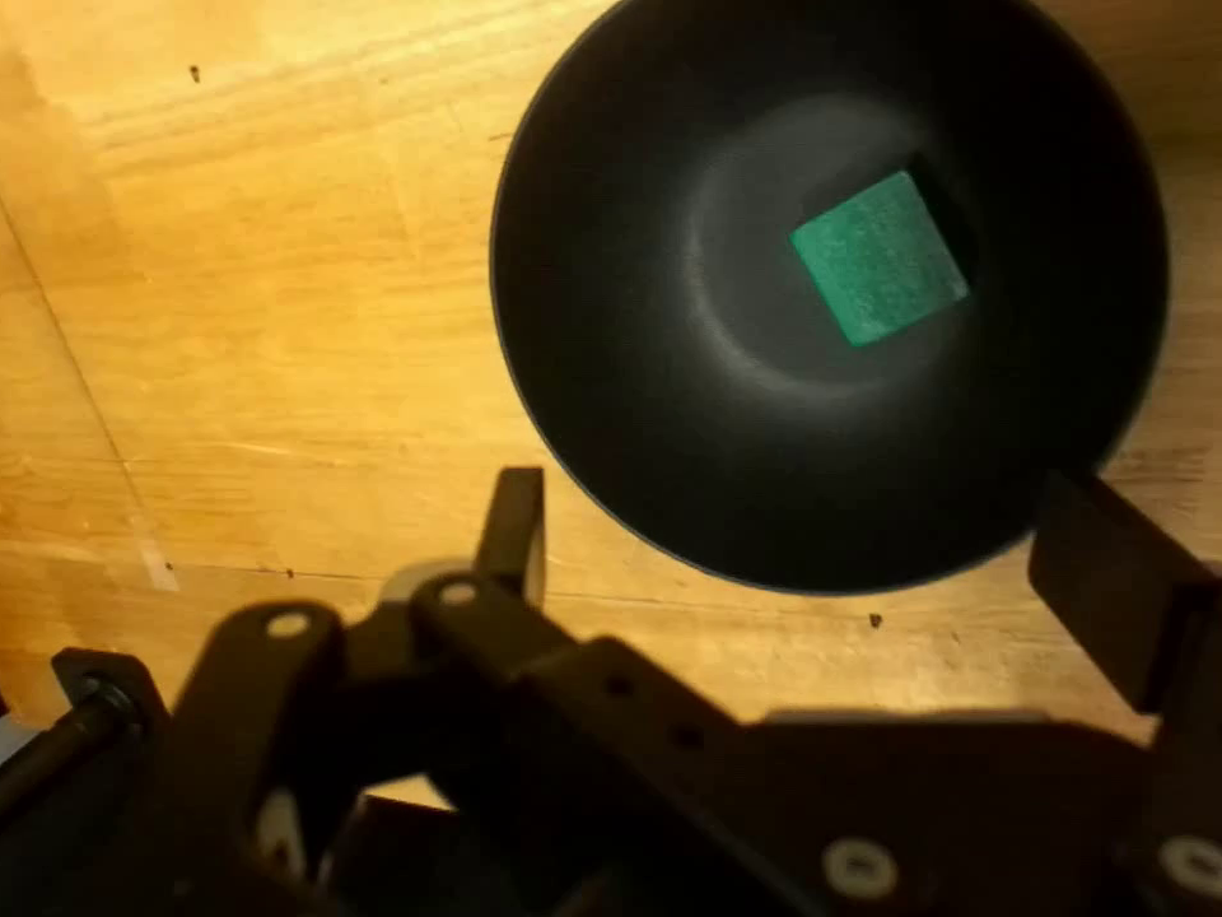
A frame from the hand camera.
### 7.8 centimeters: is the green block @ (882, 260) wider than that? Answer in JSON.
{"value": false}

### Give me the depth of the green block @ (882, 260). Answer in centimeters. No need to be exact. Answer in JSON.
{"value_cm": 28}

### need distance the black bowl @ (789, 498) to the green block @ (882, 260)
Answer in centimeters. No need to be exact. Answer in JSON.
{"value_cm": 8}

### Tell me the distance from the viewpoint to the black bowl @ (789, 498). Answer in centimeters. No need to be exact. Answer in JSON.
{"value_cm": 30}

